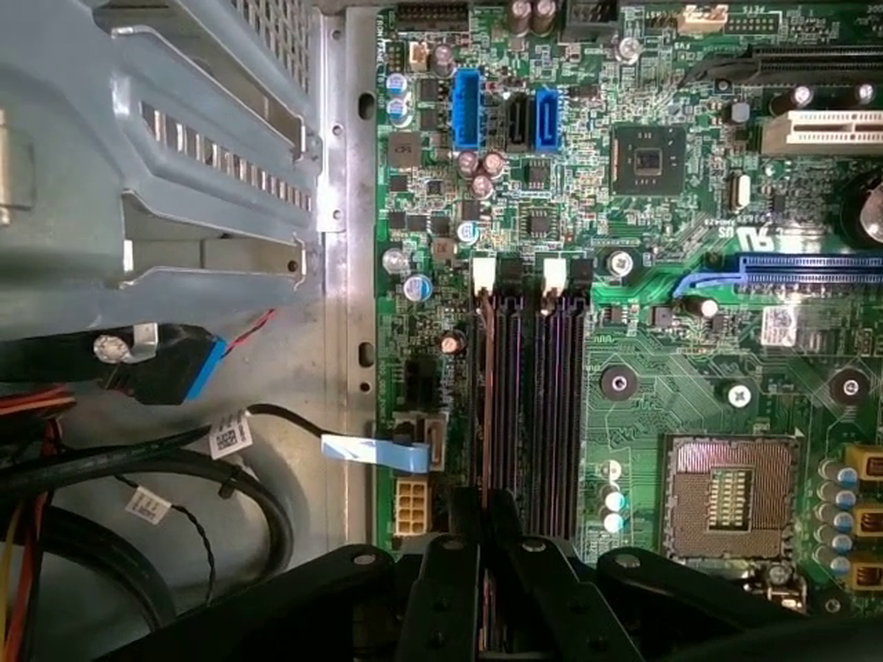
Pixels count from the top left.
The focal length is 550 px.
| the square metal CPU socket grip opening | 43 mm |
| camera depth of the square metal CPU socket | 183 mm |
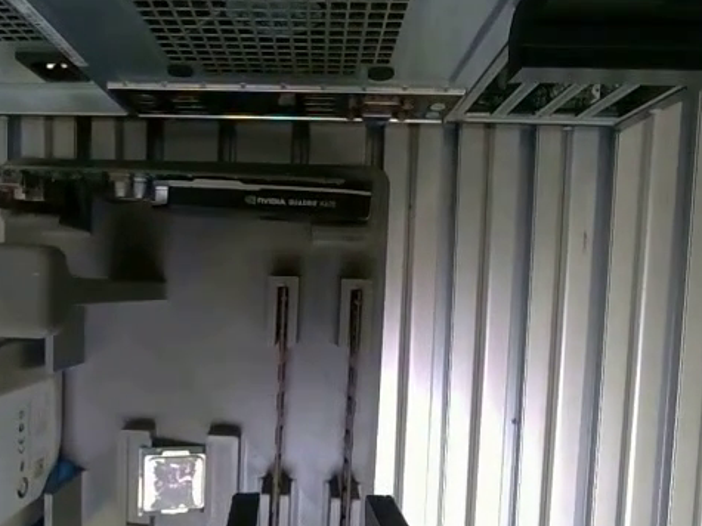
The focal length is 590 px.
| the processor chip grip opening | 35 mm |
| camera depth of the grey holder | 312 mm |
